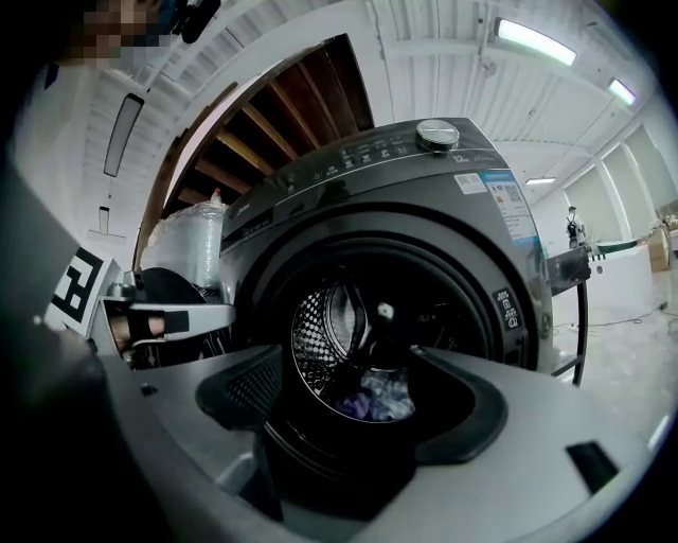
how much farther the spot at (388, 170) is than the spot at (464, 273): 3.2 centimeters
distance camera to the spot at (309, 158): 24.9 centimeters
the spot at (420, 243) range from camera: 18.6 centimeters
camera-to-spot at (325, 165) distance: 23.2 centimeters
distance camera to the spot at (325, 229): 22.6 centimeters
